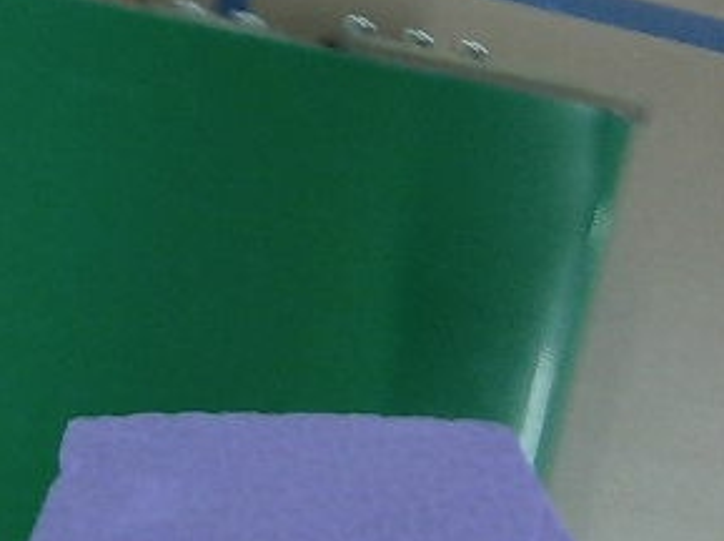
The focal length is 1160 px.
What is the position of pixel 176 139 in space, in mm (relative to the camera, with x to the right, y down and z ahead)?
(-42, -30, 262)

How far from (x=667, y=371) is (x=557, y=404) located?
99 millimetres

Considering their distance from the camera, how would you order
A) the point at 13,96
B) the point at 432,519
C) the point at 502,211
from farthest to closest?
1. the point at 502,211
2. the point at 13,96
3. the point at 432,519

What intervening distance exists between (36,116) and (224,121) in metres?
0.043

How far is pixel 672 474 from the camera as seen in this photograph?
387 millimetres

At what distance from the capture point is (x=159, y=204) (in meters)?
0.263

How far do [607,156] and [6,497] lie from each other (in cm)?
16.4

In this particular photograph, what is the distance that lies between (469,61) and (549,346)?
0.101 m

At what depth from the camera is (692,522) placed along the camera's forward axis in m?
0.391

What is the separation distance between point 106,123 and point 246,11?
90 mm

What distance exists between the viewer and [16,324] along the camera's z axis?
0.259 meters

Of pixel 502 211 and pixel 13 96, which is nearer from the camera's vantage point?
pixel 13 96

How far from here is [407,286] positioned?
27.9 cm

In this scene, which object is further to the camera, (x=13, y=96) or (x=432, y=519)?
(x=13, y=96)

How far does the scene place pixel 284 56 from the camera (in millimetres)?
265

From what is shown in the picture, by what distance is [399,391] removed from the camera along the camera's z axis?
281mm

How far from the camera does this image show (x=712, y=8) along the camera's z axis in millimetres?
372

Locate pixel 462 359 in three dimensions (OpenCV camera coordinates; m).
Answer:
(0.023, 0.021, 0.284)

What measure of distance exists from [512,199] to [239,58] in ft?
0.239

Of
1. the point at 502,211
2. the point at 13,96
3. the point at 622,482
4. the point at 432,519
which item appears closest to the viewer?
the point at 432,519

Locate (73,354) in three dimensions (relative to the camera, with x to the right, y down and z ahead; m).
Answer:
(-0.066, 0.020, 0.263)

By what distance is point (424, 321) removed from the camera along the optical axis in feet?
0.920

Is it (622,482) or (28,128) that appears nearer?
(28,128)
